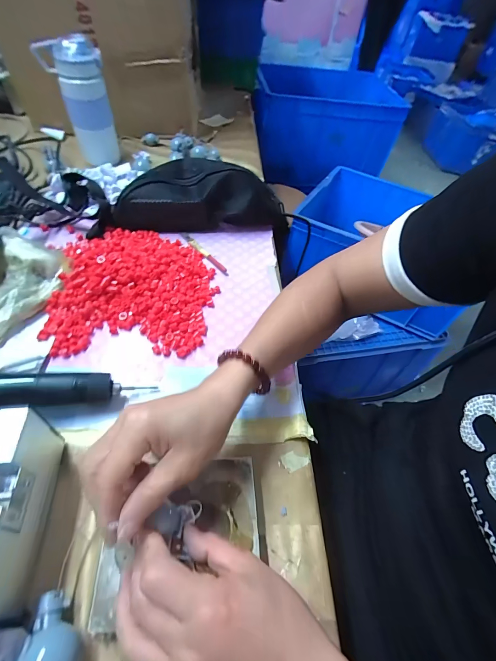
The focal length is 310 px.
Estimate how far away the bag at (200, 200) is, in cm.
51.5
